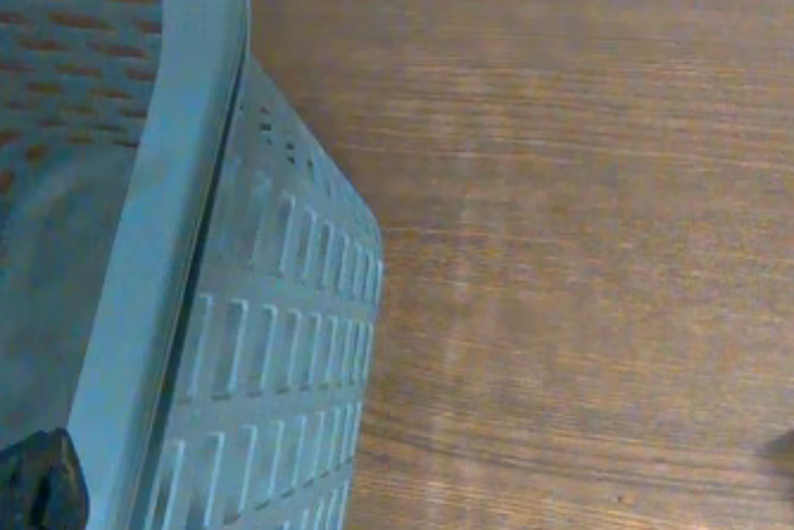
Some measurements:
jaw tip to the grey perforated plastic basket at (46, 238) distance	17.1 in
